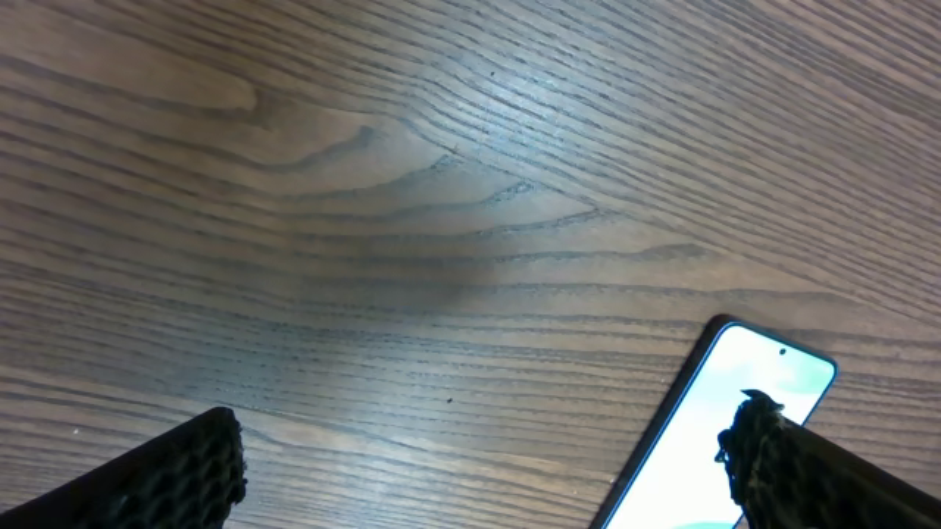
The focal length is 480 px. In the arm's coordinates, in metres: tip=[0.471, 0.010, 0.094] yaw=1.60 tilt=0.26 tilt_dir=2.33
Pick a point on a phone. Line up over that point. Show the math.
Phone: pixel (671, 494)
Going straight down, the gripper lands at: (422, 279)
Gap right in the picture ≈ 0.123 m
Gap up in the picture ≈ -0.120 m
Picture right, in the arm's axes = (cos(yaw), sin(yaw)) = (cos(1.60), sin(1.60)) = (-0.029, 1.000)
Picture up, in the arm's axes = (-sin(yaw), cos(yaw)) = (-1.000, -0.029)
Move = gap right · picture right + gap up · picture up = 0.123 · (-0.029, 1.000) + (-0.120) · (-1.000, -0.029) = (0.116, 0.126) m
Goal = tip + move = (0.471, 0.010) + (0.116, 0.126) = (0.587, 0.136) m
Distance to move = √(0.116² + 0.126²) = 0.171 m
Lined up before the move (within 0.02 m)? 0.171 ≥ 0.02, so no
